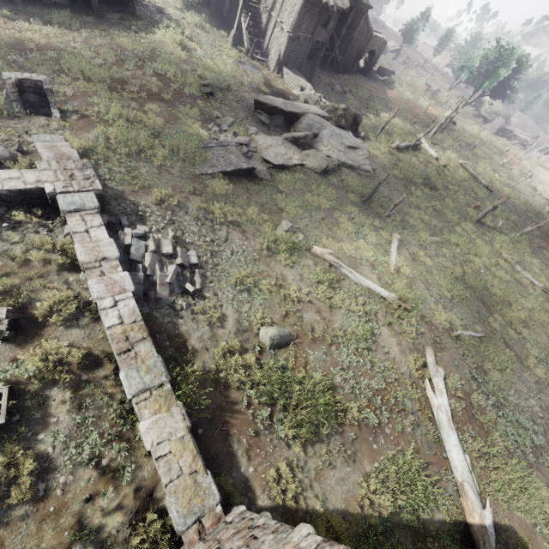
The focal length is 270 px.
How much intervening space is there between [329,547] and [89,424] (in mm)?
5092

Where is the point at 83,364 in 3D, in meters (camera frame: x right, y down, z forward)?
(-4.22, 1.98, 6.07)

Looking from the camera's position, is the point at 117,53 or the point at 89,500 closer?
the point at 89,500

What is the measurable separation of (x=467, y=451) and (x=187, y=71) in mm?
23073

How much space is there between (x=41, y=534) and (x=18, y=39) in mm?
21243

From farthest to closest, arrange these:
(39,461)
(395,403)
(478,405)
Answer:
1. (478,405)
2. (395,403)
3. (39,461)

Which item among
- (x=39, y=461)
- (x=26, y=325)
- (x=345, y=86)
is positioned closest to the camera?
(x=39, y=461)

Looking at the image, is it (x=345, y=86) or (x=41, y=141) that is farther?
(x=345, y=86)

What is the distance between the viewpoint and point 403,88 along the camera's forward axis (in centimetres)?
4875

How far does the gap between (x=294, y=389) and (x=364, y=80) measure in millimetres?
49479

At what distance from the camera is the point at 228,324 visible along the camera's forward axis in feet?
28.4

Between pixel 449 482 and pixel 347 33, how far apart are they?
4754 cm

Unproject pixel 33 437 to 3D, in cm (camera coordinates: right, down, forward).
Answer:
(-446, 301, 509)

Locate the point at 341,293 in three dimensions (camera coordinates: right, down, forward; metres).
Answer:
(2.77, 0.79, 11.29)

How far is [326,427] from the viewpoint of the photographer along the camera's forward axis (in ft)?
25.5

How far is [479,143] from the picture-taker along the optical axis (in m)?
44.4

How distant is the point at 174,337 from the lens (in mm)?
7457

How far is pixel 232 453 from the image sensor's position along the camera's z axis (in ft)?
21.6

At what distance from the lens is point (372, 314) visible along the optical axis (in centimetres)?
1112

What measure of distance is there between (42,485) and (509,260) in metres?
28.6

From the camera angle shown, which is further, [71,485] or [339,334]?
[339,334]

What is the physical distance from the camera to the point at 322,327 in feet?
32.4

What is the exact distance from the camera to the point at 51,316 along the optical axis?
6.28m
